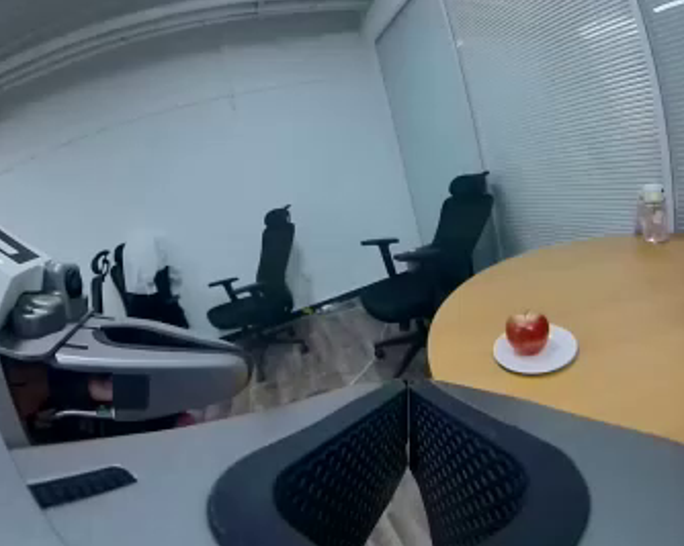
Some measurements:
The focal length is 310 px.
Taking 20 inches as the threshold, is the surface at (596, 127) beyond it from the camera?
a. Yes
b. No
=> a
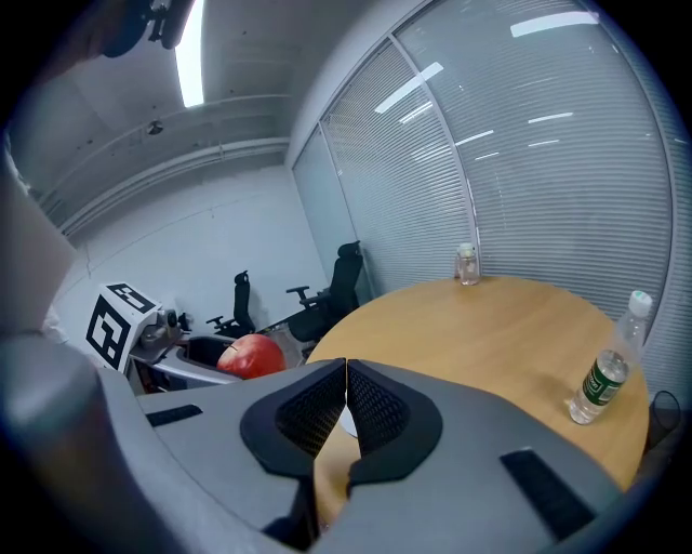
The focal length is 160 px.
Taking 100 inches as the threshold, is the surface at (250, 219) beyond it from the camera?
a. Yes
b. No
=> b
